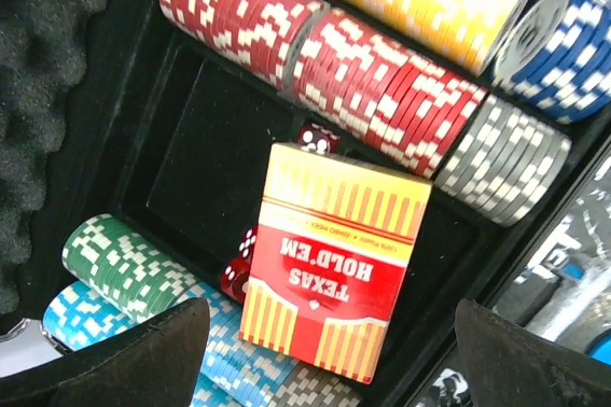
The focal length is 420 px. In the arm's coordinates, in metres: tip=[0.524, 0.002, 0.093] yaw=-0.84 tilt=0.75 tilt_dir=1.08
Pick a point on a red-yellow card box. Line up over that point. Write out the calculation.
Red-yellow card box: at (333, 260)
Going straight down, the gripper lands at: (352, 291)
Gap right in the image ≈ -0.007 m
Gap up in the image ≈ 0.013 m
Image right, in the arm's axes = (cos(yaw), sin(yaw)) = (cos(-0.84), sin(-0.84)) = (0.667, -0.745)
Image up, in the arm's axes = (-sin(yaw), cos(yaw)) = (0.745, 0.667)
Move = gap right · image right + gap up · image up = -0.007 · (0.667, -0.745) + 0.013 · (0.745, 0.667) = (0.005, 0.014) m
Goal = tip + move = (0.524, 0.002) + (0.005, 0.014) = (0.529, 0.016) m
Distance to move = √(0.005² + 0.014²) = 0.015 m
Lined up before the move (within 0.02 m)? 0.015 < 0.02, so yes
